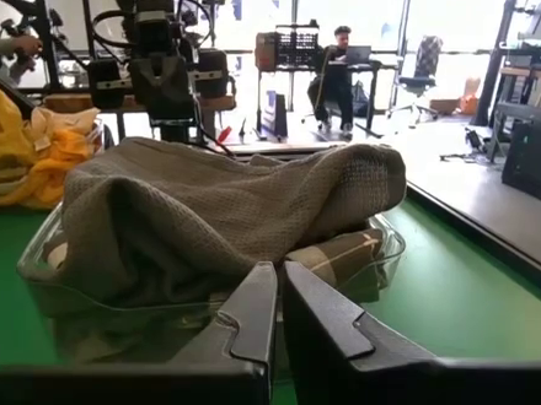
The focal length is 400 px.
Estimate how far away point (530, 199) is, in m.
3.062
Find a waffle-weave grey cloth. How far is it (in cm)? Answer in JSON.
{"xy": [182, 215], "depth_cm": 22.3}
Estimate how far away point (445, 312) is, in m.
0.382
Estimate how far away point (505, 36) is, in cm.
390.2
